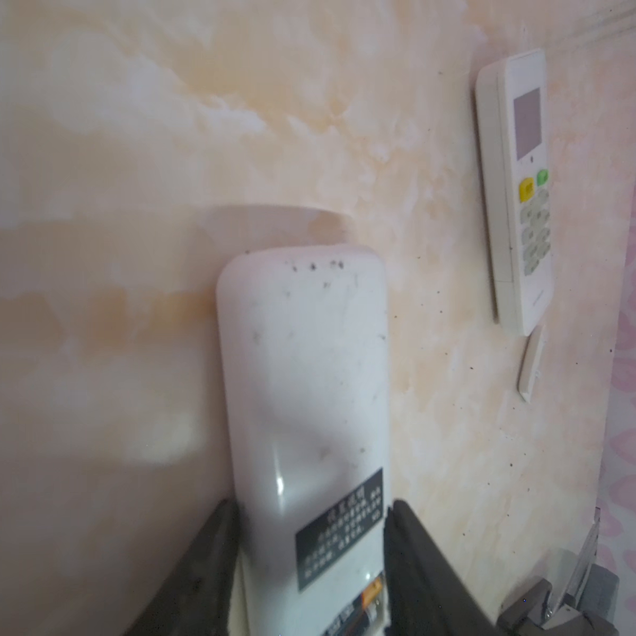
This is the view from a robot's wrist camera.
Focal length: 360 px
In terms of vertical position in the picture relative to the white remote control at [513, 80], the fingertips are further down.
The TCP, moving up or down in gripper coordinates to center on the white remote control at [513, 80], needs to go 10.5 cm up.
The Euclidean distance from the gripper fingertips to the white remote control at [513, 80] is 18.4 cm.
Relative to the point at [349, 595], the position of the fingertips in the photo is higher.
